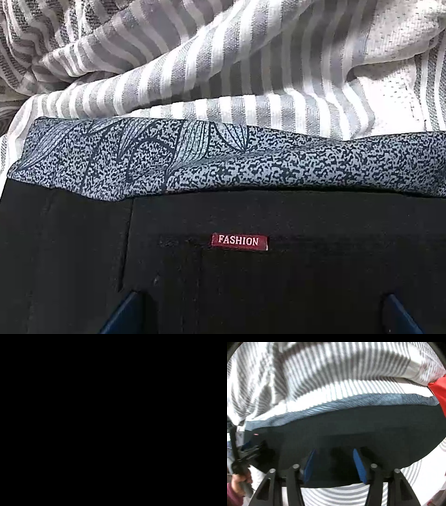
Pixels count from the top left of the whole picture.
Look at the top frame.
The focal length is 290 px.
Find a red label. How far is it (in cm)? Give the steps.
Location: (239, 242)
Opposite edges: (211, 240), (267, 243)
Apparent size = √((267 - 211)² + (243 - 240)²) = 56 px
Real size ≈ 2.5 cm
Distance from the camera = focal length × real size / apparent size = 290 × 2.5 / 56 = 12.9 cm
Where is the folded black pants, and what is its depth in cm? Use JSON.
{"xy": [307, 311], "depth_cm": 11.4}
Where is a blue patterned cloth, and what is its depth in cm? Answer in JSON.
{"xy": [260, 161], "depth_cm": 14.1}
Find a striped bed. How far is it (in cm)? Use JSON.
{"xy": [237, 30], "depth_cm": 13.9}
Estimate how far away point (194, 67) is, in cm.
15.4
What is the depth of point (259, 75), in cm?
16.8
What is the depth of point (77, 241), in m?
0.13
